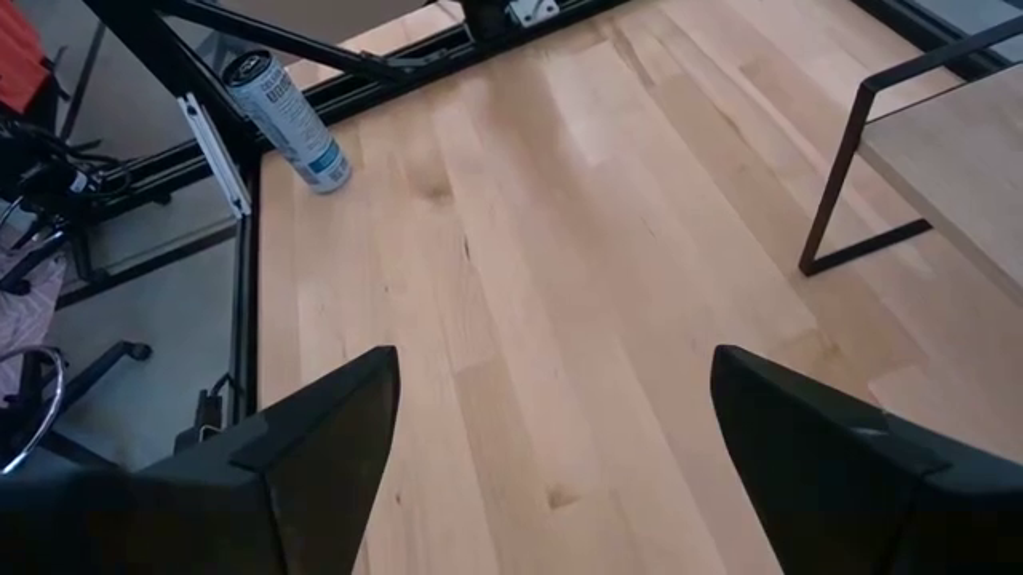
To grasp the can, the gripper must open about 2.1 inches.
